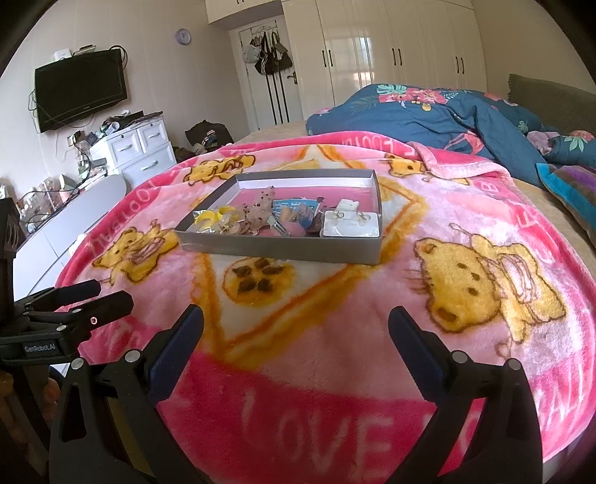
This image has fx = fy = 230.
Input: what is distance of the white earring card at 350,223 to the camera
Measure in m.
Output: 0.257 m
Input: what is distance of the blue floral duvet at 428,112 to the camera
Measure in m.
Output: 0.484 m
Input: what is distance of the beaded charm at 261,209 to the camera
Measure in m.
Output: 0.318 m
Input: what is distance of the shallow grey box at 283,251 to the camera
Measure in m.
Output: 0.284 m
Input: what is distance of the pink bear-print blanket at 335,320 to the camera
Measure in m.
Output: 0.200 m
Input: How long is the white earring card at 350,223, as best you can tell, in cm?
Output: 6.4 cm
